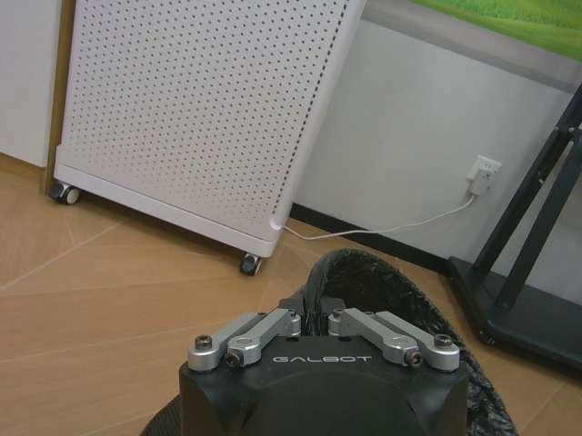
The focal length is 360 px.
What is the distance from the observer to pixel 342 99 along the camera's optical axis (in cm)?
117.1

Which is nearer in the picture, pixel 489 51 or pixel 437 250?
pixel 489 51

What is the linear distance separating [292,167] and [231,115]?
0.167 m

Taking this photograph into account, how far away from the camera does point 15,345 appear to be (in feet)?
1.606

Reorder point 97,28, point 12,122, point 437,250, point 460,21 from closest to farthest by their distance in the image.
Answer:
point 97,28 < point 12,122 < point 460,21 < point 437,250

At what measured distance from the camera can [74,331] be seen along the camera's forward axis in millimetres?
546

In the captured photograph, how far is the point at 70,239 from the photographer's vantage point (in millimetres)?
752

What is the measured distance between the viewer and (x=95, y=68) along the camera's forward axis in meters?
0.753

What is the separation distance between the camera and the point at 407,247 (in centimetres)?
130.2

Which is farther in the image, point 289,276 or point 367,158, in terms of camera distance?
point 367,158

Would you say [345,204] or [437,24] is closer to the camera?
[437,24]

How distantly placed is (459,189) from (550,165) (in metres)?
0.262

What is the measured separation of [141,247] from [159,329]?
269 mm

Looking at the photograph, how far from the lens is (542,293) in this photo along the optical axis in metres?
1.224

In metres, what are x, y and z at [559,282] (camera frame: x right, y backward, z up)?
(0.957, -1.279, -0.211)

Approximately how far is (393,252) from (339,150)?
0.420m

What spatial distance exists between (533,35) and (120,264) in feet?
4.181

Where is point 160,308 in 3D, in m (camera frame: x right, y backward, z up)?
(-0.244, -0.658, -0.155)

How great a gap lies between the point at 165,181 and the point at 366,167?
2.277 ft

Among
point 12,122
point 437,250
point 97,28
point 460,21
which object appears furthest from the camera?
point 437,250

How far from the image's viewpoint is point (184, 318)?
0.657m

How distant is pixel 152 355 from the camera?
0.556 m

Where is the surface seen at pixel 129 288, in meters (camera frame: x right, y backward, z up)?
(-0.311, -0.678, -0.122)
